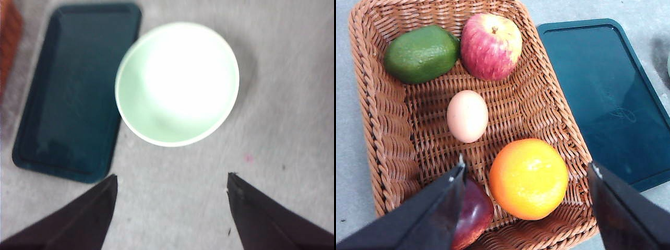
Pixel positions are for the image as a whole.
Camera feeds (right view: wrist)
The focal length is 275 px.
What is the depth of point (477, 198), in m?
0.236
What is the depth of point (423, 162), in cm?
28.7
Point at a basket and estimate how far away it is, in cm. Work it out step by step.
Location: (385, 129)
Opposite edges: (365, 138), (569, 107)
Apparent size = √((569 − 365)² + (138 − 107)²) = 206 px
Real size ≈ 19.8 cm
Depth = focal length × real size ÷ apparent size = 275 × 19.8 ÷ 206 = 26.4 cm
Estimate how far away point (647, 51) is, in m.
0.480
